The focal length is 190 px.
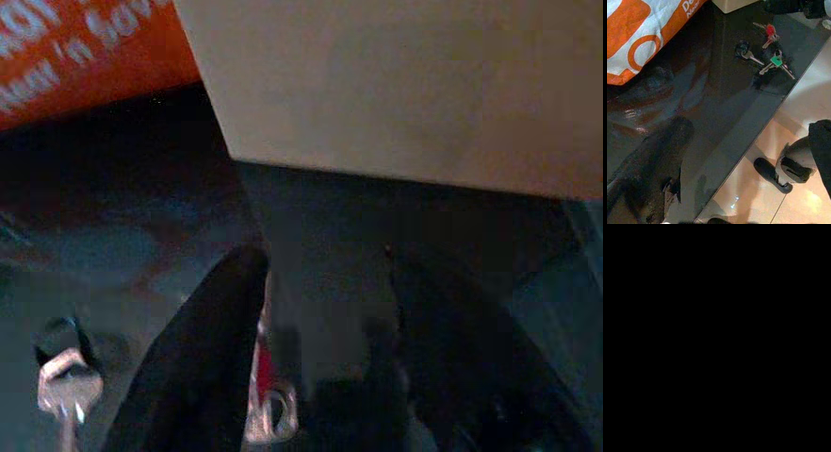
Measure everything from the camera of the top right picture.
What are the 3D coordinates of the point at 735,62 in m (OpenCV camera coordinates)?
(0.028, -0.082, 0.313)

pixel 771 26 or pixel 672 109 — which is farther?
pixel 771 26

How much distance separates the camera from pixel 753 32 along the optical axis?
1.117 feet

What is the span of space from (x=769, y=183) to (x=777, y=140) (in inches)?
7.27

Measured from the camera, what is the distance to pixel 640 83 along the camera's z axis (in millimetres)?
289

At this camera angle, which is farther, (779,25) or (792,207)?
(792,207)

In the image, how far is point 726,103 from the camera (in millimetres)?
285

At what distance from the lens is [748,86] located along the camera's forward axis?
0.298 meters

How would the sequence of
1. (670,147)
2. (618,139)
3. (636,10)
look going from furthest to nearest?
1. (618,139)
2. (636,10)
3. (670,147)

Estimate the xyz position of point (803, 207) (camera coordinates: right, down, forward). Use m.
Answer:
(0.341, 0.388, 0.738)

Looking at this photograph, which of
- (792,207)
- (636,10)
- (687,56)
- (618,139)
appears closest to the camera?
(636,10)

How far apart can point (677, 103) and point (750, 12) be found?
229mm

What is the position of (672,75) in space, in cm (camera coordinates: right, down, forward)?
(-7.2, -5.6, 29.8)

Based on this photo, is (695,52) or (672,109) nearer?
(672,109)

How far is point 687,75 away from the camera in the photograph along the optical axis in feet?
0.980

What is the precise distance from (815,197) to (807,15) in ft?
2.558

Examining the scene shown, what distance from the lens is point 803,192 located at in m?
0.756

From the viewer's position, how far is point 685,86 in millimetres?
292

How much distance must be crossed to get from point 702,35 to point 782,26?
0.507 feet

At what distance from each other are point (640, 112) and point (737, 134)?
0.142 metres

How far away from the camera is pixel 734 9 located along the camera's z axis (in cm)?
36.0

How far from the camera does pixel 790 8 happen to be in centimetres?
21.3

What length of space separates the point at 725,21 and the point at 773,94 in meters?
0.165
